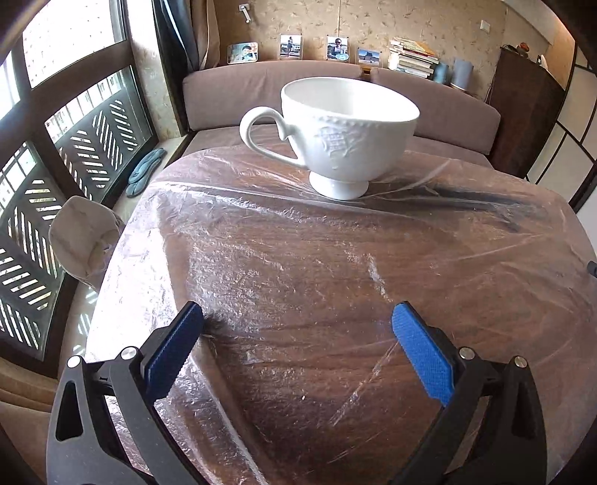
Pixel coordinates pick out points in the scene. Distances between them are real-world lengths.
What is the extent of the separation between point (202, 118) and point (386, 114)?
123.2 cm

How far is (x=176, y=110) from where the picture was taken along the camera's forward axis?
976 mm

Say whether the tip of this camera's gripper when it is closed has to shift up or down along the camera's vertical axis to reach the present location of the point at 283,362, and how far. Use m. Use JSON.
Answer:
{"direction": "down", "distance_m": 0.020}

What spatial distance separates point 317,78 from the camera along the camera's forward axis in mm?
131

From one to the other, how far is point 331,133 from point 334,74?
110.1 centimetres

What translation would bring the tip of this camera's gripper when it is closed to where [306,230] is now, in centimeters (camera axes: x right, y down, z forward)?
(0.6, -4.3, 1.0)

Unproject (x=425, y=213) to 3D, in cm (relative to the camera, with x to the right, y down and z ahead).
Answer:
(9.5, -2.2, 15.0)

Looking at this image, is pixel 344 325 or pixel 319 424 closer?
pixel 319 424

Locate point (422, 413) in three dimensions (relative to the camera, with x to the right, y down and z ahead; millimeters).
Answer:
(62, 84, 76)

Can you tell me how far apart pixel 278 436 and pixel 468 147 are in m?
1.64

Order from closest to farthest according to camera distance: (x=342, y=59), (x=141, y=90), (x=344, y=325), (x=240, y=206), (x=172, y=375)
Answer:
(x=172, y=375), (x=344, y=325), (x=240, y=206), (x=141, y=90), (x=342, y=59)

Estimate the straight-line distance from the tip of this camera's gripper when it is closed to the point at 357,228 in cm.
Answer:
6.0

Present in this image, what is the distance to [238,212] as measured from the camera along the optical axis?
0.490ft

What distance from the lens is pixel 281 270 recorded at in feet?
0.41

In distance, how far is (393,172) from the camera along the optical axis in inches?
6.94

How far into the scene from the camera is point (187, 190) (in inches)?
6.45

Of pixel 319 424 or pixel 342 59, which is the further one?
pixel 342 59

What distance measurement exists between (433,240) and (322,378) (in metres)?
0.11

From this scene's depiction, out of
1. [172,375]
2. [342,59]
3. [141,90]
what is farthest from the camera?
[342,59]

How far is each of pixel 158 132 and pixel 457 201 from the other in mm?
1442

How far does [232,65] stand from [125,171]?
753 mm

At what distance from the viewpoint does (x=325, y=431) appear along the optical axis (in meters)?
0.08

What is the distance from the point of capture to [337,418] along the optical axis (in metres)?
0.08

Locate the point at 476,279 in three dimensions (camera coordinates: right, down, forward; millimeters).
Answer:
(121, 24, 118)

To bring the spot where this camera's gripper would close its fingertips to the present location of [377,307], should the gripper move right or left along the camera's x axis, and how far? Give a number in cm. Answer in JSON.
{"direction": "right", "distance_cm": 4.3}

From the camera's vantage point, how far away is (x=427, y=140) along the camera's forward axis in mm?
1059

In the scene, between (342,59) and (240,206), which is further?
(342,59)
